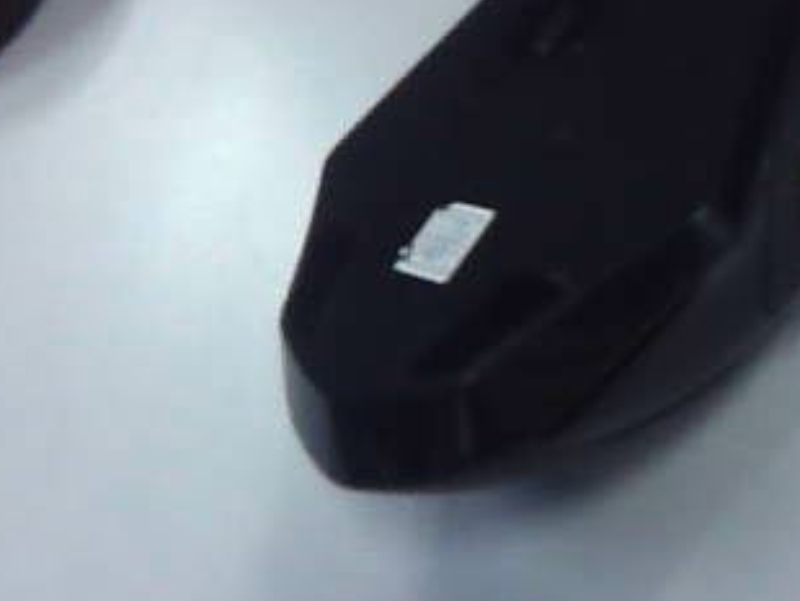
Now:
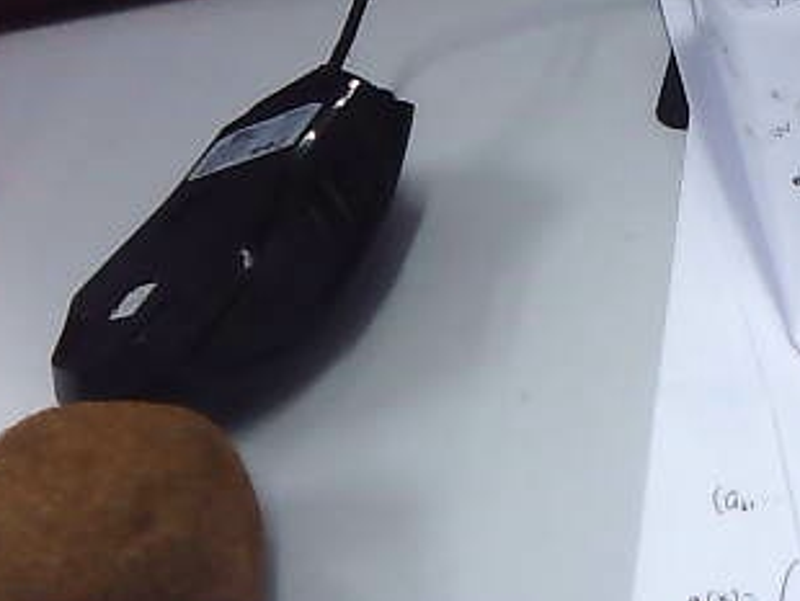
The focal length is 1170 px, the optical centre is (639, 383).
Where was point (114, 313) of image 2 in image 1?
[405, 258]
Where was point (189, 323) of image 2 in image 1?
[567, 359]
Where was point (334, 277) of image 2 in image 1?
out of view
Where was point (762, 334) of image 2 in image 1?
out of view
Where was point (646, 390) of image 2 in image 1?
out of view
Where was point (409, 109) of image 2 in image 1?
out of view
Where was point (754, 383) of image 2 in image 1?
out of view
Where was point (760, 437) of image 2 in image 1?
out of view
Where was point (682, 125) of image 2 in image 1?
out of view
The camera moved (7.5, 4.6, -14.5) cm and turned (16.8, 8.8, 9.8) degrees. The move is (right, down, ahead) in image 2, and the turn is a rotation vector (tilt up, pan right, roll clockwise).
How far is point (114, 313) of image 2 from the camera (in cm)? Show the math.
Same point in image 1: (405, 258)
Lens distortion: small
Corrected for the turn = (405, 258) rotated by (-16.8, -8.8, -9.8) degrees = (216, 666)
Parallax in y = 666 - 313 = 353 px
Pixels from centre = 666 - 383 = 283 px
Depth = (focal length × move down - pixels from centre × move ahead) / parallax = (1170 × 4.6 - 283 × (-14.5)) / 353 = (5382 - (-4103.5)) / 353 = 9485.5 / 353 = 26.9 cm
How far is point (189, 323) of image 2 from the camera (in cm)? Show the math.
Same point in image 1: (567, 359)
Lens distortion: small
Corrected for the turn = (567, 359) rotated by (-16.8, -8.8, -9.8) degrees = (404, 742)
Parallax in y = 742 - 323 = 419 px
Pixels from centre = 742 - 383 = 359 px
Depth = (focal length × move down - pixels from centre × move ahead) / parallax = (1170 × 4.6 - 359 × (-14.5)) / 419 = (5382 - (-5205.5)) / 419 = 10587.5 / 419 = 25.3 cm
